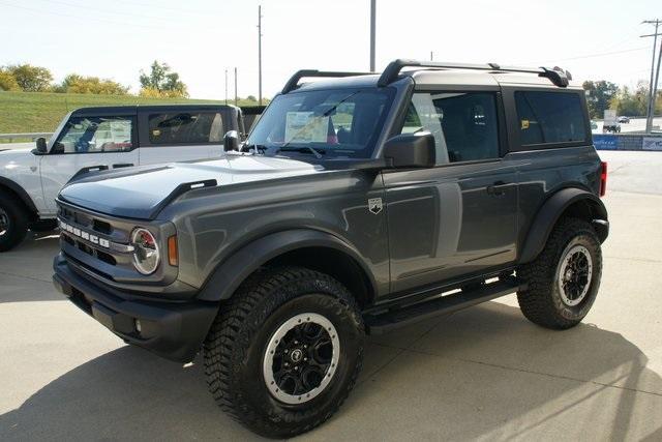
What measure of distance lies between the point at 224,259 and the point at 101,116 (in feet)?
19.7

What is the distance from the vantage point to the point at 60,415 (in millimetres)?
3311

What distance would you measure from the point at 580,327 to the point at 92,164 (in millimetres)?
6461

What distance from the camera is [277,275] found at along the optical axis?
3.04m

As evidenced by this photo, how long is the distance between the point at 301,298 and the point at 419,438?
0.96 metres

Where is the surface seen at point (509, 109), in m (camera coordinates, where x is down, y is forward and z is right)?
(-0.81, 4.17, 1.29)

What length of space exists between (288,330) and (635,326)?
313 cm

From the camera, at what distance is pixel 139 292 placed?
293cm

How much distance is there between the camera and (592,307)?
5168mm

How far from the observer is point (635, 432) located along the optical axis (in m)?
3.05

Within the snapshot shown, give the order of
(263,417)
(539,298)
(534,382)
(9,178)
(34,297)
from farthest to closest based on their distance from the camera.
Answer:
(9,178)
(34,297)
(539,298)
(534,382)
(263,417)

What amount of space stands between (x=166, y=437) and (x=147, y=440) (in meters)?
0.09

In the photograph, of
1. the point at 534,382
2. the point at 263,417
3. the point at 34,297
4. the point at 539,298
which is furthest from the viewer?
the point at 34,297

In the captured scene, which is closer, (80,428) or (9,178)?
(80,428)

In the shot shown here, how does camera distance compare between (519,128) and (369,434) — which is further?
(519,128)

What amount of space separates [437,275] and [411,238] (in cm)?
41

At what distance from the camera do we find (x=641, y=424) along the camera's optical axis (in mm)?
3123

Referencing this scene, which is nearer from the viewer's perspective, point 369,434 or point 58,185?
point 369,434

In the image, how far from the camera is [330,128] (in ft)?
12.5

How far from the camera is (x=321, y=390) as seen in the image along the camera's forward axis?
3146 millimetres

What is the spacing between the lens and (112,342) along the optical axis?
14.5 ft

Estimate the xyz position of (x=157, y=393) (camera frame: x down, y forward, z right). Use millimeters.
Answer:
(1070, 3582, -1073)

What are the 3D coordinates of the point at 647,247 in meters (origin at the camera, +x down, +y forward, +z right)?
(0.35, 7.57, 4.14)
